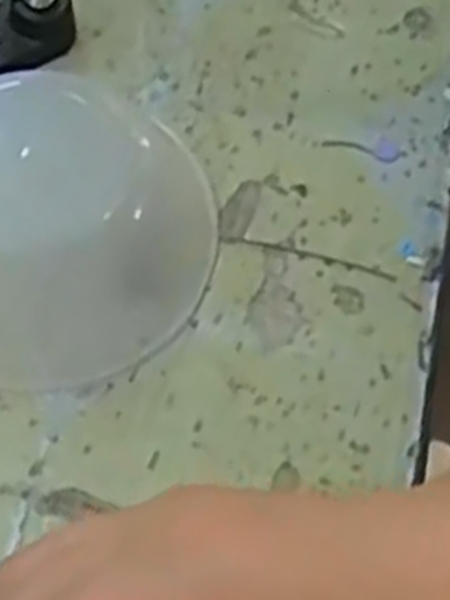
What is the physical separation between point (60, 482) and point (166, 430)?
0.033 meters

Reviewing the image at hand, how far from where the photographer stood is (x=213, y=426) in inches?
13.27

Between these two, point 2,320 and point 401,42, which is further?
point 401,42

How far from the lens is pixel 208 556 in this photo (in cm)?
22.7

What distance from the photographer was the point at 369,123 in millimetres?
390

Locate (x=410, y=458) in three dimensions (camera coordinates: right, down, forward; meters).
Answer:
(0.051, 0.043, 0.333)

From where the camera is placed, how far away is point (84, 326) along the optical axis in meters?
0.343

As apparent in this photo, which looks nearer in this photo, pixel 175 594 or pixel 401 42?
pixel 175 594

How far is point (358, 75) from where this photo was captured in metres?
0.400

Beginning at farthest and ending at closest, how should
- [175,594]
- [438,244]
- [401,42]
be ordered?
[401,42]
[438,244]
[175,594]

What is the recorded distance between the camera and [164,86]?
15.49 inches

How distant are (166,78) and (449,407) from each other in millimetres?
738

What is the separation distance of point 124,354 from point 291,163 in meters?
0.089

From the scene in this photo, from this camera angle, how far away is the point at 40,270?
34.1 centimetres

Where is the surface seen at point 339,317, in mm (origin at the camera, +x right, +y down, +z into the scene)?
(34, 5, 354)

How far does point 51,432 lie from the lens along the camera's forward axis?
331 mm

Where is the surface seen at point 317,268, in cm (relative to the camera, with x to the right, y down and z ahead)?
(2.8, -1.0, 36.2)

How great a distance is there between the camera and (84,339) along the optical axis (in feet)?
1.123

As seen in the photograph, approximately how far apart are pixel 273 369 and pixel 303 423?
0.018 m

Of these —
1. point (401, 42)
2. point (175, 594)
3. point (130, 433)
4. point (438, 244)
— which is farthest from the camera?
point (401, 42)

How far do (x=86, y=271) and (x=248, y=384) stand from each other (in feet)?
0.191

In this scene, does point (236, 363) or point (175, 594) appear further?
point (236, 363)

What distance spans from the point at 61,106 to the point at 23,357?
0.248 feet
